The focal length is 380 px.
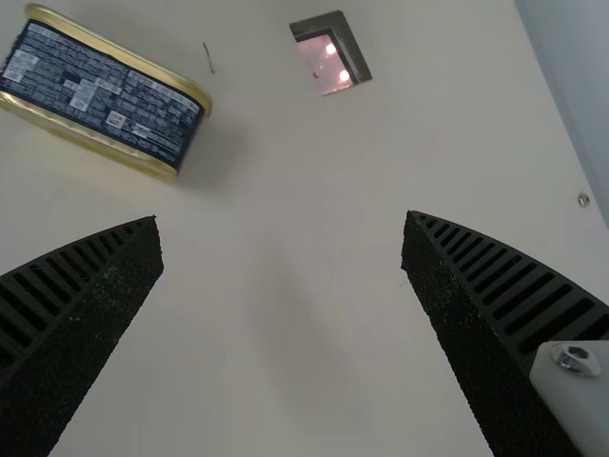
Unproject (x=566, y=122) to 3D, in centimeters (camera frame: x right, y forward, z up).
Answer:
(29.9, 42.3, 12.1)

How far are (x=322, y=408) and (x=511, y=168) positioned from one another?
0.276 m

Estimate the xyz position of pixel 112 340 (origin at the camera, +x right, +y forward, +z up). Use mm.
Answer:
(-50, 96, -29)

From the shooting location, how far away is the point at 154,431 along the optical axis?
0.769 ft

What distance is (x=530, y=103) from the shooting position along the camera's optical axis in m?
0.369

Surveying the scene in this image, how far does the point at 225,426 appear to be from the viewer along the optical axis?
249 mm

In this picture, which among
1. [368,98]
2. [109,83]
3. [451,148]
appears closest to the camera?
[109,83]

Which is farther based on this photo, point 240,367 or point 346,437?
point 346,437

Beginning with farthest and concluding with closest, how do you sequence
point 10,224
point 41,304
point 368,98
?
point 368,98, point 10,224, point 41,304

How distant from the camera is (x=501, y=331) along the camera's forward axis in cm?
7.1

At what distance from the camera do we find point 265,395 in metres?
0.259

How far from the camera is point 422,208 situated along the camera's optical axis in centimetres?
31.5

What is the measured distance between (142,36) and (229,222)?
0.454 ft

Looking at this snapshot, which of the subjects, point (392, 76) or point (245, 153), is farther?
point (392, 76)

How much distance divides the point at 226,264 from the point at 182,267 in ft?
0.097

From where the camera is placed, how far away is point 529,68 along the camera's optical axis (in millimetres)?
373

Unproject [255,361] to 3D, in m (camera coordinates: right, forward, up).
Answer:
(-0.035, 0.259, -0.092)

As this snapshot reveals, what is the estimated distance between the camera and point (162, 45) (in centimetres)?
25.5

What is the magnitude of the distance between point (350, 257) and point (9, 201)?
0.738 feet

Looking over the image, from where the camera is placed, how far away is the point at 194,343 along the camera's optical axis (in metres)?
0.247

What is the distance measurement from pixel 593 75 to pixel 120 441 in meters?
0.532

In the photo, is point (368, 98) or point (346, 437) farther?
point (368, 98)

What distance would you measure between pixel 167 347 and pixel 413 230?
0.191 metres
